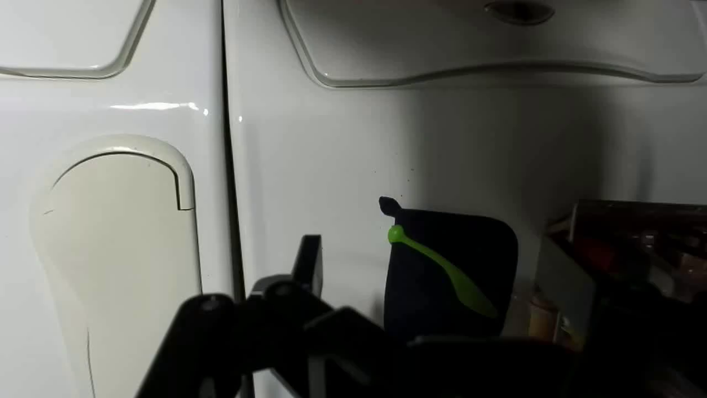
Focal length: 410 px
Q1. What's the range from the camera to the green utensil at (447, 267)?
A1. 43.2cm

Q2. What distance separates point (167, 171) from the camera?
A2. 37.0cm

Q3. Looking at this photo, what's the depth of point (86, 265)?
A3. 37.1cm

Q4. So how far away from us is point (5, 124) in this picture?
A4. 33.9cm

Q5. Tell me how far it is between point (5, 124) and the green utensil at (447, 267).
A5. 42.3cm

